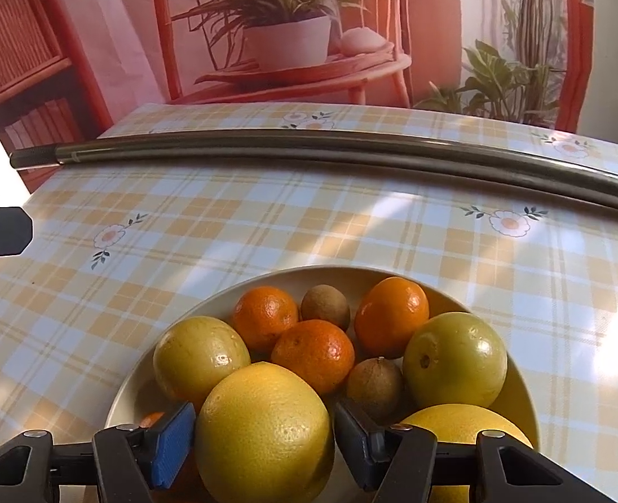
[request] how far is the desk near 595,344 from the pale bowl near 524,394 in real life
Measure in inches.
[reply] 3.3 in
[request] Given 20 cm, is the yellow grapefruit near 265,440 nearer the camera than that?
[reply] yes
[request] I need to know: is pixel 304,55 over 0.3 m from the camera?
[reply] yes
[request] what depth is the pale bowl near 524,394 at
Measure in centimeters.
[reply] 16.0 cm
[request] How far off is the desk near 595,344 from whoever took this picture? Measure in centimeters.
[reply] 20.1 cm
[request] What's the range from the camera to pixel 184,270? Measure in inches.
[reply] 11.4 in
